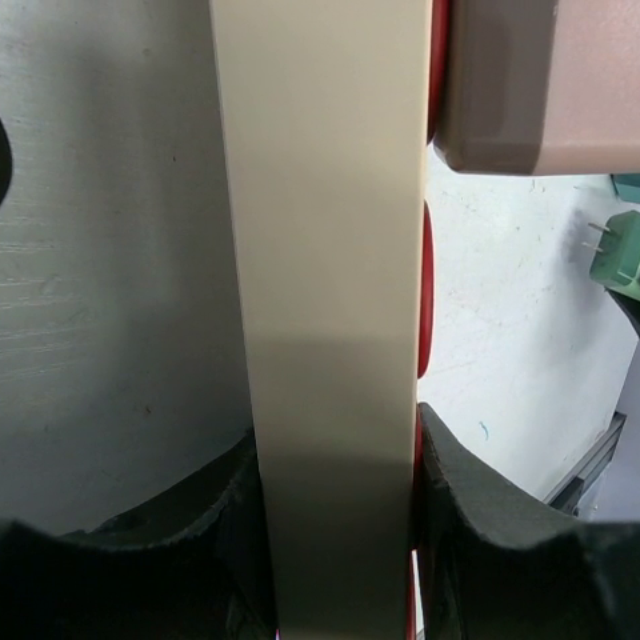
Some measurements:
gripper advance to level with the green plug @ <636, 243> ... 14.2 cm
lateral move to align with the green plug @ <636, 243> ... right 14.9 cm
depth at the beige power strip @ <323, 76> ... 6.7 cm
